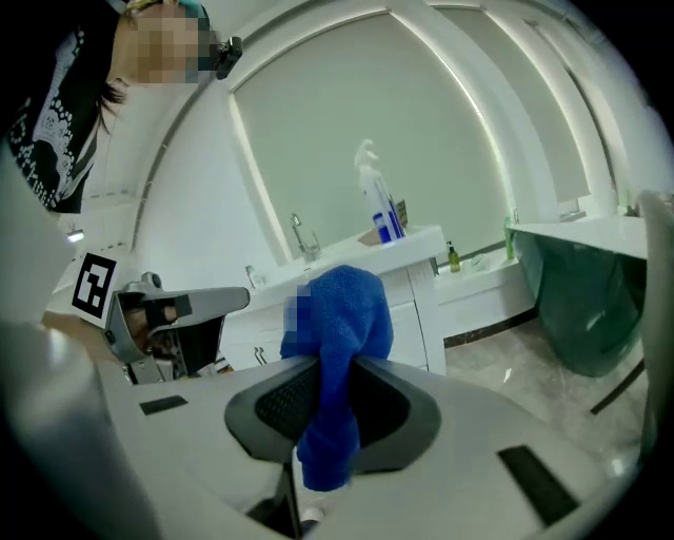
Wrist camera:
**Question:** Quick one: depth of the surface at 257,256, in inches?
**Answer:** 39.5 in.

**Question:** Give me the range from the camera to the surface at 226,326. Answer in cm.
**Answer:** 60.0 cm.

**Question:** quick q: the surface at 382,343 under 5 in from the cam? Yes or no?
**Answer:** Yes.

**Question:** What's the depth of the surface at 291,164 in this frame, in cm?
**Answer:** 91.7 cm.

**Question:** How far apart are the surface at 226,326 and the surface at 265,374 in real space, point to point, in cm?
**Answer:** 71.7 cm.

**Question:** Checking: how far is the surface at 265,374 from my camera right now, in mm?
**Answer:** 64 mm.

